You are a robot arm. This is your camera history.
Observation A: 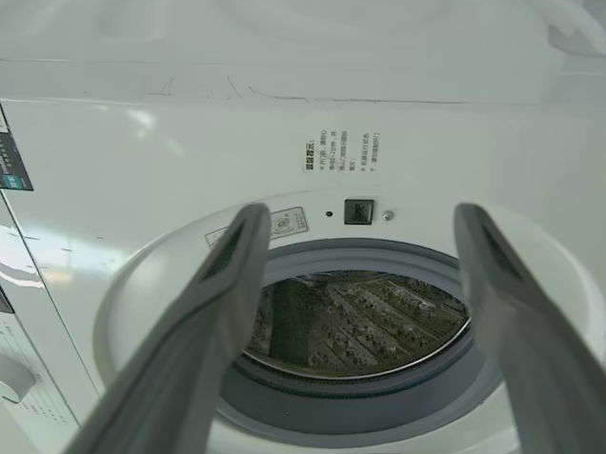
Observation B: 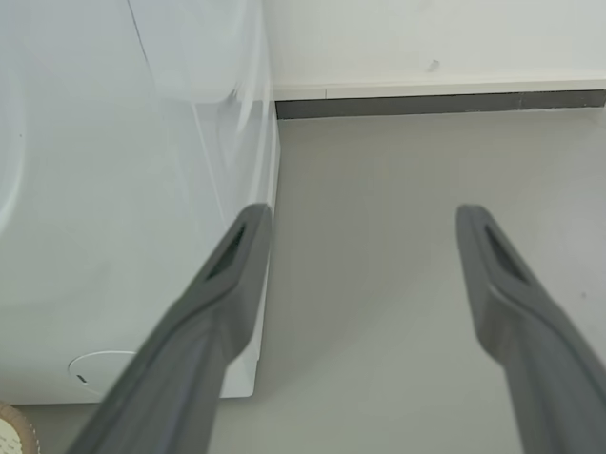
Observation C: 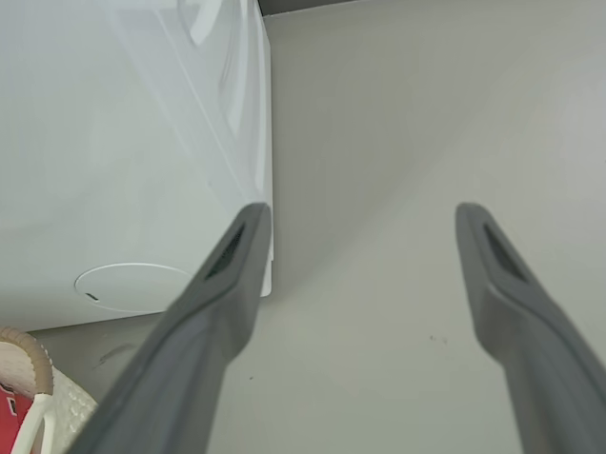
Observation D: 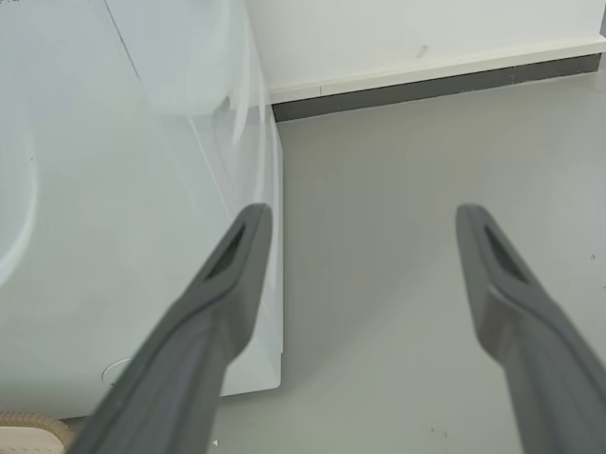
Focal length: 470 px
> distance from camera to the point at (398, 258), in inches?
The point at (398, 258) sits about 27.1 inches away.
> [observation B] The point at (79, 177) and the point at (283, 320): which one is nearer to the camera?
Closer: the point at (79, 177)
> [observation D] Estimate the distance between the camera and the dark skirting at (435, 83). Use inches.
36.5 inches.
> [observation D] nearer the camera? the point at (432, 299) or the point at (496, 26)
That would be the point at (432, 299).
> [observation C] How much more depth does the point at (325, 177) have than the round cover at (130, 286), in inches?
6.5 inches more distance.
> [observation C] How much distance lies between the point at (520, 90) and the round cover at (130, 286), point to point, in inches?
~22.8 inches
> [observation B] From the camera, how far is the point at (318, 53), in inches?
It's 34.5 inches away.
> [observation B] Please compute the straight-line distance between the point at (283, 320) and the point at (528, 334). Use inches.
The distance is about 22.8 inches.
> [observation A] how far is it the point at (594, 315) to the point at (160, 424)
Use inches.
It's about 17.7 inches.
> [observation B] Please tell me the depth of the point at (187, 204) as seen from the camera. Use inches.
About 13.0 inches.
